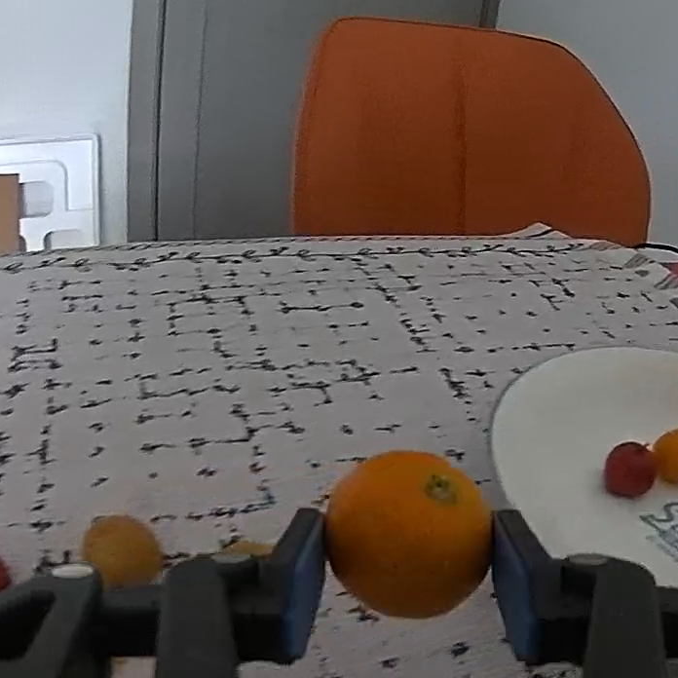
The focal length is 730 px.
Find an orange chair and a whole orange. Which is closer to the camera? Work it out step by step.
Orange chair: pixel (470, 132), depth ≈ 84.1 cm
Whole orange: pixel (409, 533), depth ≈ 13.5 cm
Compare the depths: 13.5 < 84.1
Answer: whole orange
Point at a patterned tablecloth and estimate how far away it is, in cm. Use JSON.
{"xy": [29, 367], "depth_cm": 33.2}
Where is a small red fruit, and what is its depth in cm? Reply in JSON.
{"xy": [630, 470], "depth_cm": 29.9}
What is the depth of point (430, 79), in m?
0.794
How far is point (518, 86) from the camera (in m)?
0.850
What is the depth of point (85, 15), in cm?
135.2
